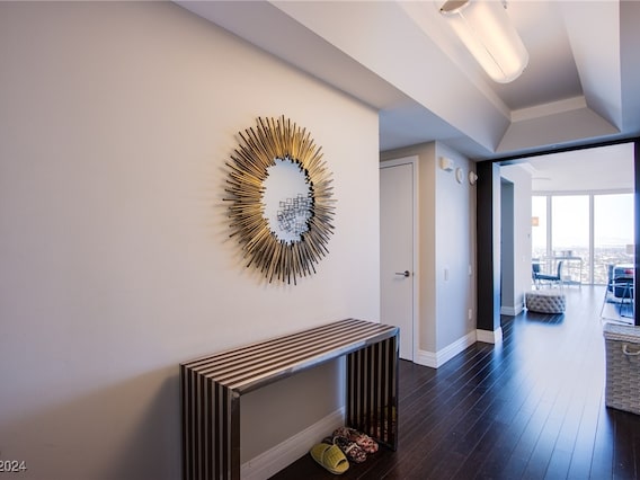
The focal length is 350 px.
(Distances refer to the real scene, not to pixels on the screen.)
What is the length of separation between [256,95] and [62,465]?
1768 mm

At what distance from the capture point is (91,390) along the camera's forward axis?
1320 mm

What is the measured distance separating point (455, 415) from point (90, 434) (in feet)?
7.65

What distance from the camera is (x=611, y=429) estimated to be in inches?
94.2

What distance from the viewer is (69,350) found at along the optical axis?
1.27 metres

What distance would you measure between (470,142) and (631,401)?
2503 millimetres

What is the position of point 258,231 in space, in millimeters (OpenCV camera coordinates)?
(-319, -45, 1848)

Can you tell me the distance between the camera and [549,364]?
3.59 meters

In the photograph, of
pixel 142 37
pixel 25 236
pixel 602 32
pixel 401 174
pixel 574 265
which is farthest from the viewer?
pixel 574 265

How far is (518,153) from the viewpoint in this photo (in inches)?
157

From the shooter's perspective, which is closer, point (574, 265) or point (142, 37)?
point (142, 37)

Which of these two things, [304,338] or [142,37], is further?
[304,338]

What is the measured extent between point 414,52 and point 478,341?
11.6ft

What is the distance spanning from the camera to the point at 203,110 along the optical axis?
164cm

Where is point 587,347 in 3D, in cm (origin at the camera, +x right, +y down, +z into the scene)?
(312, 125, 408)

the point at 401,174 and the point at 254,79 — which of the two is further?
the point at 401,174

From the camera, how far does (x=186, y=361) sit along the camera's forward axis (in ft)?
5.21

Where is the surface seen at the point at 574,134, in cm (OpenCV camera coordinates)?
(245, -101, 337)

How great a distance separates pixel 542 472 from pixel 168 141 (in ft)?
8.52

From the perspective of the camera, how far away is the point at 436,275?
3564 millimetres

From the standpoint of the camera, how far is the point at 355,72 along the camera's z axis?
6.83 ft

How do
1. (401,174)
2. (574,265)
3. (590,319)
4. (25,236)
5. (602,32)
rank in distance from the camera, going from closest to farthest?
(25,236) < (602,32) < (401,174) < (590,319) < (574,265)

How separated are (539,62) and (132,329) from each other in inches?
128
